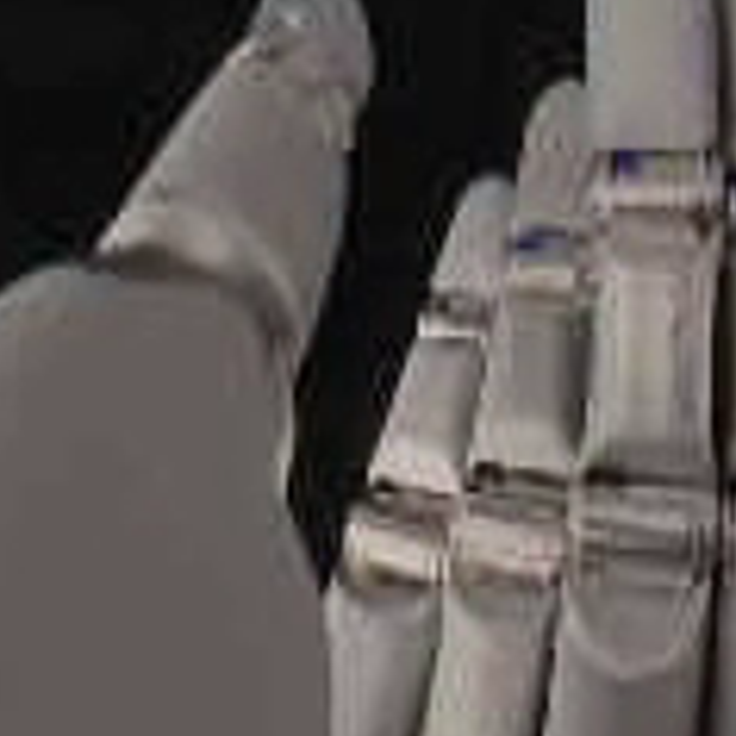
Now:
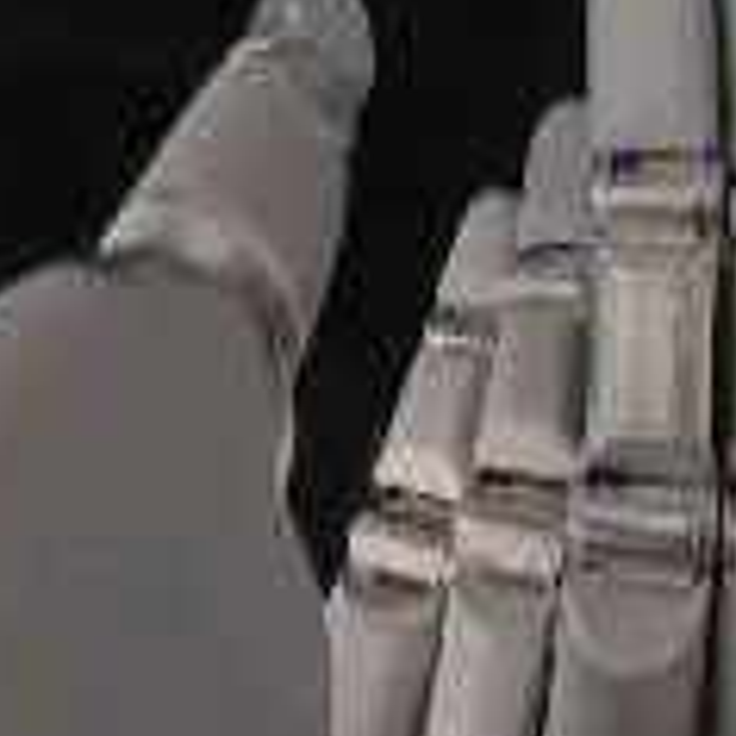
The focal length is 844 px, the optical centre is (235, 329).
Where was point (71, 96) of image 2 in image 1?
[118, 101]
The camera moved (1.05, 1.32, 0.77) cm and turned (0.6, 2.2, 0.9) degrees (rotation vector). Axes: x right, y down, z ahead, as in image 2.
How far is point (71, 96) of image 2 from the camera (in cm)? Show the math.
Same point in image 1: (118, 101)
Lens distortion: too large to triangulate
Estimated depth ≈ 79.9 cm
